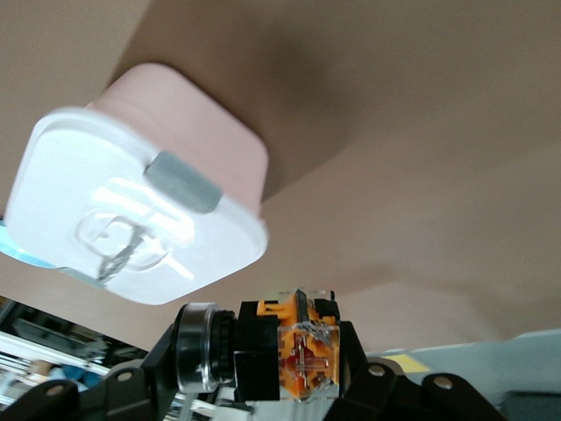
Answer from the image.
What distance separates the switch at pixel (281, 346) from the box at pixel (141, 206)?
a: 242 mm b: 111 mm
a
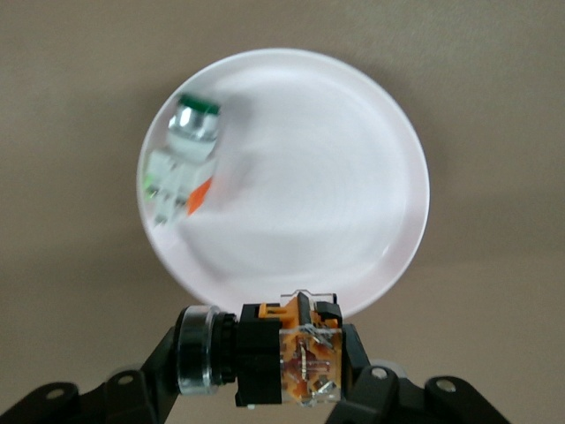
What distance separates the small green-and-white component at pixel (181, 163) from the small black-bodied orange switch at pixel (287, 349)?
a: 38 mm b: 121 mm c: 68 mm
b
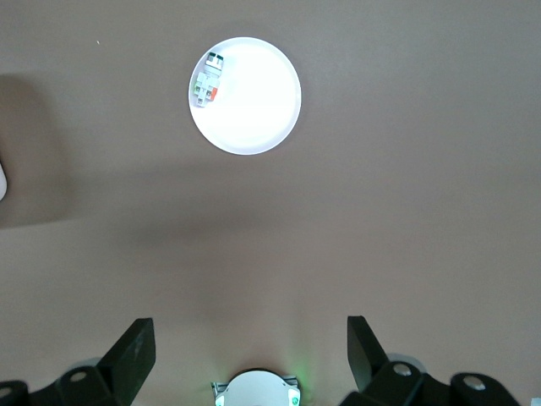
What distance separates the component at pixel (206, 82) from the plate at pixel (254, 111)?
a: 57 mm b: 92 mm
b
